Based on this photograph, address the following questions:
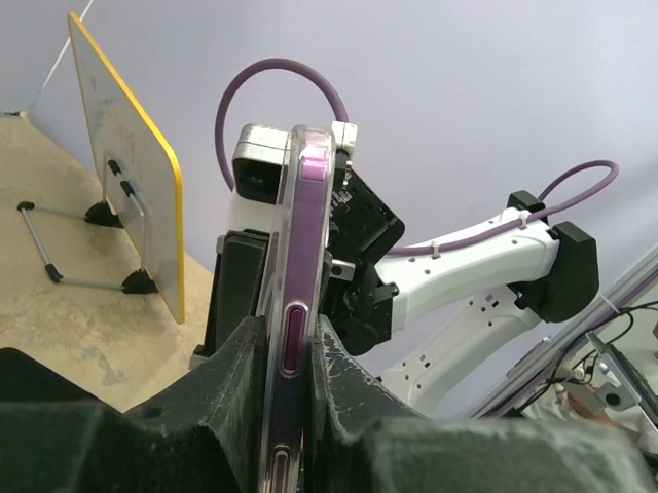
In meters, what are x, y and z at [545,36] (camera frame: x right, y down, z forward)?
(0.331, -0.322, 0.688)

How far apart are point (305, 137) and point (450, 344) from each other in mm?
450

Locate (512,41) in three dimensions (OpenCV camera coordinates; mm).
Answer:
(283, -318, 694)

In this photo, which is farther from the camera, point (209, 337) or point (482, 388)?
point (482, 388)

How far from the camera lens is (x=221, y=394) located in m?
0.080

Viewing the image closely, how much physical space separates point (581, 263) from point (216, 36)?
0.647 metres

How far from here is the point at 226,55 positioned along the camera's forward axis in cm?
74.4

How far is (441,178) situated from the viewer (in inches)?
29.82

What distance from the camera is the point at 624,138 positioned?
2.339 feet

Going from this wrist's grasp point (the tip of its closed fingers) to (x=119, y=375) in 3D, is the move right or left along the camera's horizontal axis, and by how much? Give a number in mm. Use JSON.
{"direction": "left", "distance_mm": 220}

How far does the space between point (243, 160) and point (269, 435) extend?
149 millimetres

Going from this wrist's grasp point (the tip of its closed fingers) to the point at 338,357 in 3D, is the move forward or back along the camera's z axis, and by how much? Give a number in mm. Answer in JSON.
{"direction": "back", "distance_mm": 46}

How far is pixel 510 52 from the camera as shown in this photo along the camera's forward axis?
2.291 ft

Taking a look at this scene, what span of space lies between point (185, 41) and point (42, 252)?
1.404 ft

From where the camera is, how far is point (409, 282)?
0.384m

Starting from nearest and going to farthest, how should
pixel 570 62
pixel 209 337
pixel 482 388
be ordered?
1. pixel 209 337
2. pixel 570 62
3. pixel 482 388

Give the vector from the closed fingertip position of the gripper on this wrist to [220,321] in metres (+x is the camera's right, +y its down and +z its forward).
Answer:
(-0.044, 0.013, 0.082)

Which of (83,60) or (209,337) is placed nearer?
(209,337)

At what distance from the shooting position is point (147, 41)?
0.751 meters

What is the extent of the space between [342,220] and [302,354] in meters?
0.210

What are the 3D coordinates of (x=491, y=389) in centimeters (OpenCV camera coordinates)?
(30.9, 27.3, 84.8)

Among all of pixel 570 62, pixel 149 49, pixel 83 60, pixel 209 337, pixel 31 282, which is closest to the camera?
pixel 209 337

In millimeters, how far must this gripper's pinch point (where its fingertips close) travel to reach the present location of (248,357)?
47

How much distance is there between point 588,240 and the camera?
41.7cm

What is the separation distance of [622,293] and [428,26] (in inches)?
21.33

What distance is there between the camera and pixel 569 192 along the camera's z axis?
74.3cm

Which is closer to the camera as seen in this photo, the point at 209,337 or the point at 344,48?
the point at 209,337
